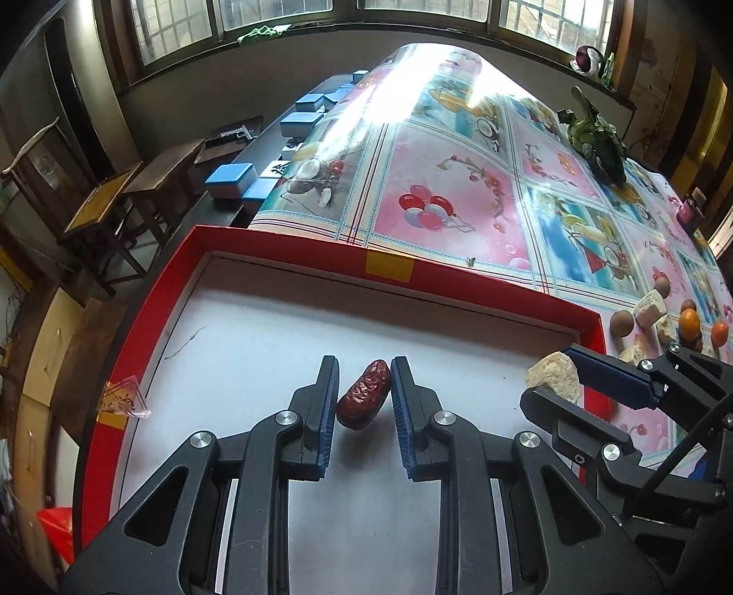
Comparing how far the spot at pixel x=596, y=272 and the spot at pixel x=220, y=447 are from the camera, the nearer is the spot at pixel x=220, y=447.
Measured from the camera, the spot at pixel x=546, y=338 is 15.2 cm away.
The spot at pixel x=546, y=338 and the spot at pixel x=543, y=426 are 8.0 cm apart.
